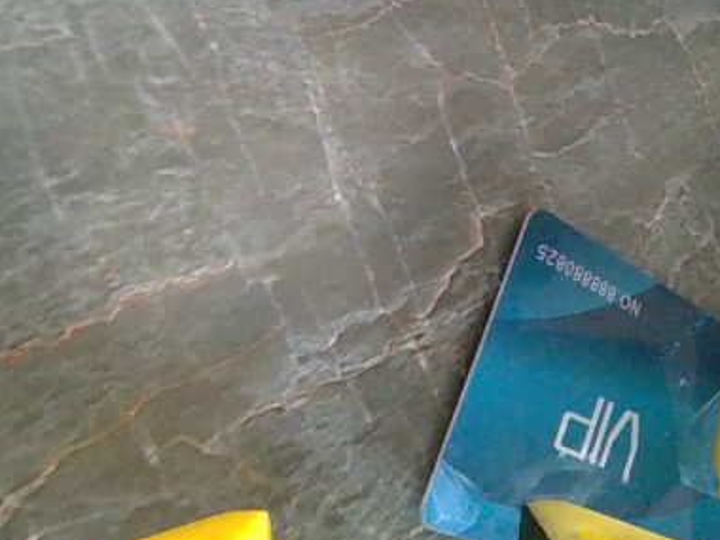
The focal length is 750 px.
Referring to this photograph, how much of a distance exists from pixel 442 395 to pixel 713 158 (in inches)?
3.02

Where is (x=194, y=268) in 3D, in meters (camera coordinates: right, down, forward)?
(-0.022, 0.000, 0.098)

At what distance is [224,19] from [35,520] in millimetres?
67

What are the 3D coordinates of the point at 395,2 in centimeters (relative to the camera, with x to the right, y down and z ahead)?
(0.5, -4.0, 11.0)

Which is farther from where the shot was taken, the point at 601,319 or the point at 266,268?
the point at 601,319

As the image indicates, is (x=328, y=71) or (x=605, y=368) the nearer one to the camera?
(x=328, y=71)

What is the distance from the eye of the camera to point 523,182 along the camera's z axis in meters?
0.123

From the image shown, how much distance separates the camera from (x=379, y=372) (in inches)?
4.41

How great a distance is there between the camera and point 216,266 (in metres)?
0.099

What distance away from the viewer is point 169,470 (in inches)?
3.85

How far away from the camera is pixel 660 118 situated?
13.8 centimetres

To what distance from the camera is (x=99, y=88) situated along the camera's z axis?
0.091 meters

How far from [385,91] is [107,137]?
40mm

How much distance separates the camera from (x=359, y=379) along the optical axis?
0.111 meters

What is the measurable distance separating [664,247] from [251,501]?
90 mm

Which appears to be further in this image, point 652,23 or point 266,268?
point 652,23

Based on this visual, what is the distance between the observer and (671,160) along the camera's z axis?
0.460 feet

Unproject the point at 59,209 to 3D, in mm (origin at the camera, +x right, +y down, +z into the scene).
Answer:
(-36, -7, 90)

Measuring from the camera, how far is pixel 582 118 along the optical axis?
12.9 cm

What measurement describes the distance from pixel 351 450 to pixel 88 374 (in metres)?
0.039

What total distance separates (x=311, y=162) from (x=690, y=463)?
0.319 ft
